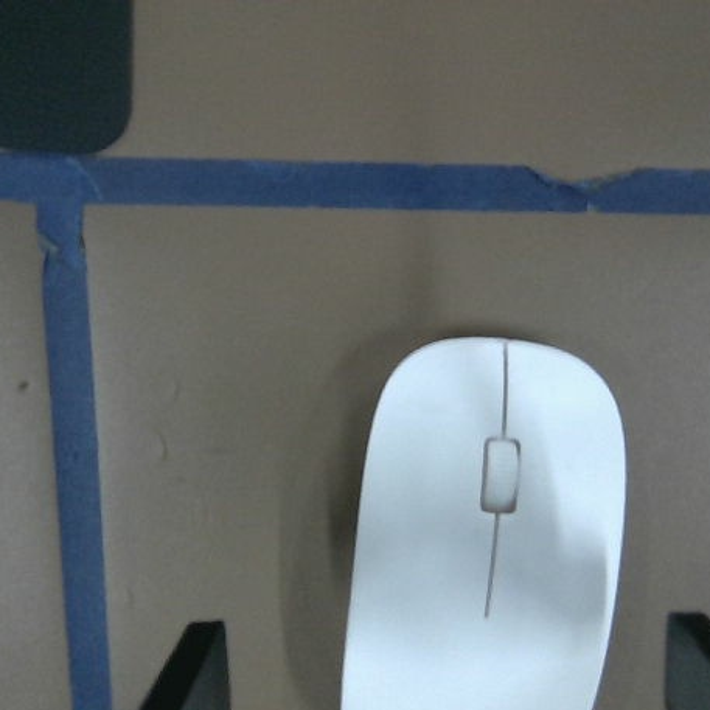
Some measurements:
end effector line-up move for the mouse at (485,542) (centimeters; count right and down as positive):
[1, -2]
